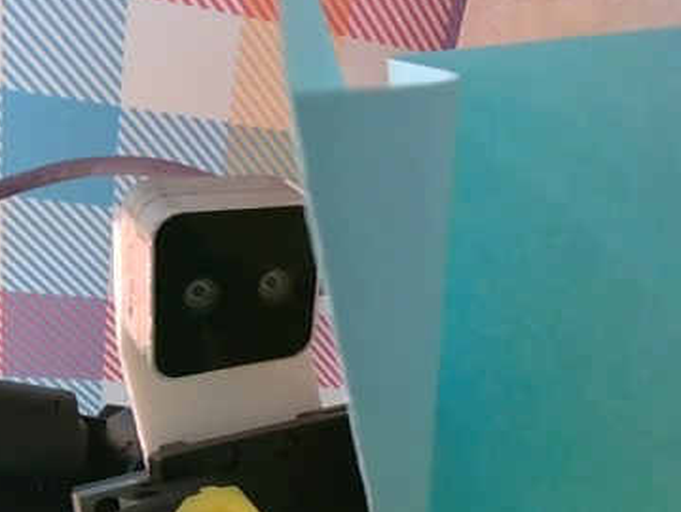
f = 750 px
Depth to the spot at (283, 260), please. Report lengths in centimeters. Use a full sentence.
Along the camera's viewing axis, the spot at (283, 260) is 18.3 cm out.
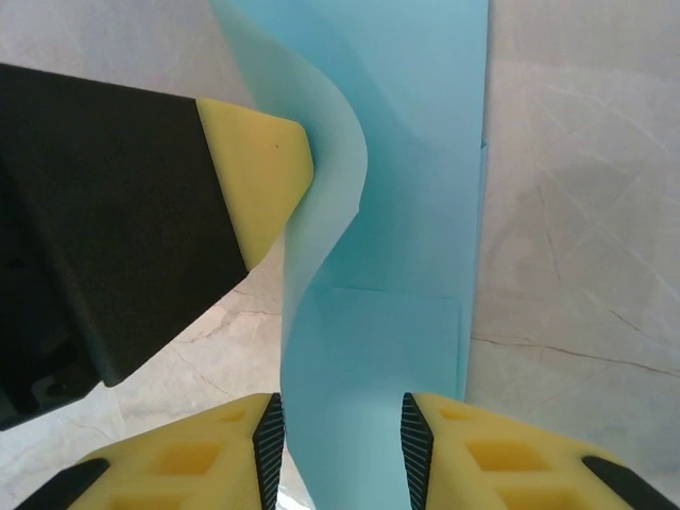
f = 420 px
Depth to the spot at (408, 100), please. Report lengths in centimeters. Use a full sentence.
Along the camera's viewing axis, the spot at (408, 100) is 10.7 cm out.
